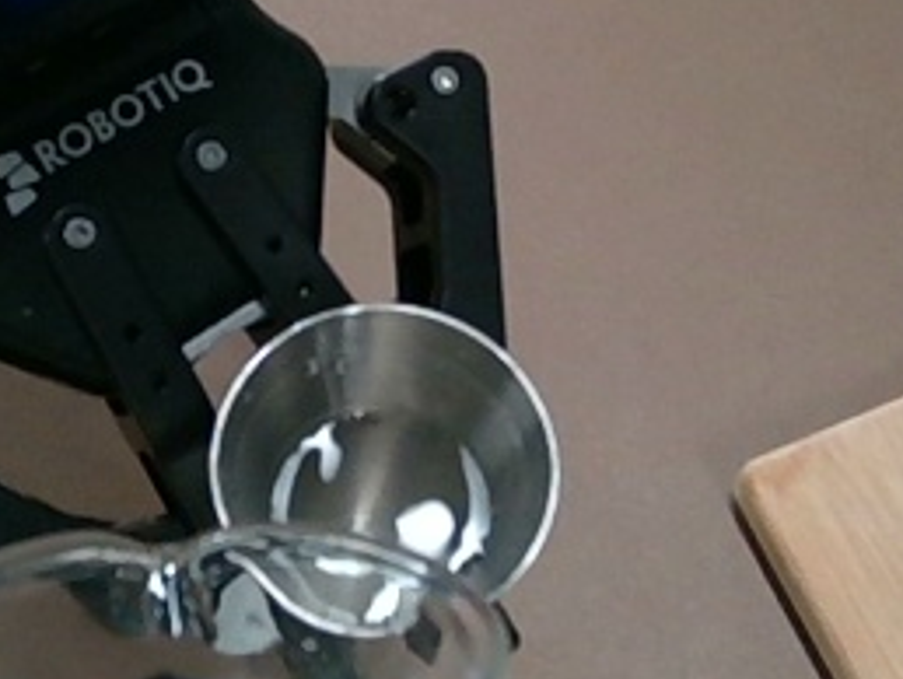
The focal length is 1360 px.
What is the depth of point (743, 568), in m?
0.359
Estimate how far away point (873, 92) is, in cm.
42.8
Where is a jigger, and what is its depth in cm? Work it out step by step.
Position in the image: (386, 460)
Edges: (228, 389), (559, 480)
Size in the image = sqrt((559 - 228)^2 + (480 - 389)^2) = 343 px
True size: about 4.8 cm
Distance = focal length * true size / size in the image = 1360 * 4.8 / 343 = 19.0 cm
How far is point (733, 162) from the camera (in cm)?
42.2
